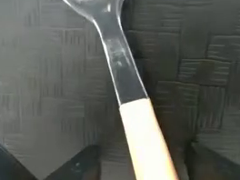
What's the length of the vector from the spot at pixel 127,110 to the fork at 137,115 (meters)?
0.004
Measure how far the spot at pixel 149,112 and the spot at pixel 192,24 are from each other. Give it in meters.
0.031
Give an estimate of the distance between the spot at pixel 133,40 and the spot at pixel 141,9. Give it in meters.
0.010
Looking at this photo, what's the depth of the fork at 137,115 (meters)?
0.094
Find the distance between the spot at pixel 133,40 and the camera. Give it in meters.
0.098
